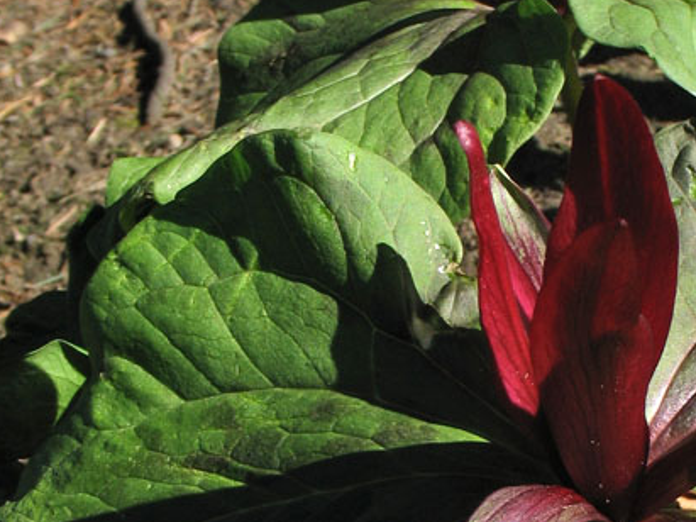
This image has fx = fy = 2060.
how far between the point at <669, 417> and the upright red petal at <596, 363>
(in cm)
~4.3 centimeters
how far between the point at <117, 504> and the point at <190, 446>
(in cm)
~1.9 centimeters
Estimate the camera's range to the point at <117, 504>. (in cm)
~42.1 centimeters
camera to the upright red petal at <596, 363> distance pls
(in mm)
~383 millimeters
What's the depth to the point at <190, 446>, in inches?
~16.7 inches
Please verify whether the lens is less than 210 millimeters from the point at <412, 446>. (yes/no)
no
